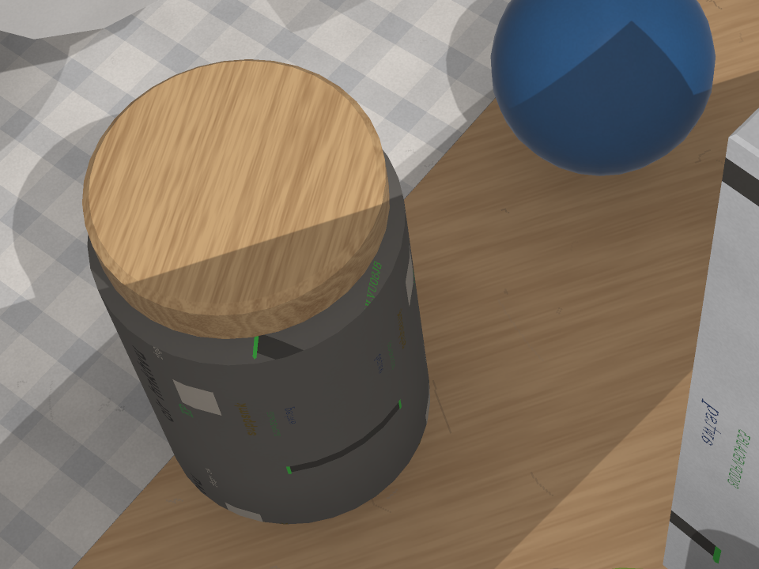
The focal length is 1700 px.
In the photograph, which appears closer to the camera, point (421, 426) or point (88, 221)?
point (88, 221)

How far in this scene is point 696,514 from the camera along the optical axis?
1.379 ft

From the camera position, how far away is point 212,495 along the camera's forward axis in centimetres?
47.5

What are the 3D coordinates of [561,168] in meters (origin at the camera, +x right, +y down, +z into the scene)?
(0.057, -0.036, 0.533)

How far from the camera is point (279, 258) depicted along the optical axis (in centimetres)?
38.1

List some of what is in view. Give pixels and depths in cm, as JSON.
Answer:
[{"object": "ball", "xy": [602, 79], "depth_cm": 47.8}]

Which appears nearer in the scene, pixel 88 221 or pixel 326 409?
pixel 88 221

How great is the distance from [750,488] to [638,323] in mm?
124

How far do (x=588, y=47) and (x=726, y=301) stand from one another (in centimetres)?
16.3

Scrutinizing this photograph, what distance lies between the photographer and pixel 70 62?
0.571 meters

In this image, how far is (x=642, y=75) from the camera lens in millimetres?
479

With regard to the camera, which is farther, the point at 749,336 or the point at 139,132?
the point at 139,132

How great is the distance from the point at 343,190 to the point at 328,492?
0.105 metres

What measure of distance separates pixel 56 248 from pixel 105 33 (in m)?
0.085

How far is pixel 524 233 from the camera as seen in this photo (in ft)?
1.713

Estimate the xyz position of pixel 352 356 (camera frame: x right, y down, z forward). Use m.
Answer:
(-0.007, 0.017, 0.406)

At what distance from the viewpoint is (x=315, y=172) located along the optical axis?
391mm

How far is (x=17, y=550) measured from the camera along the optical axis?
1.587 feet
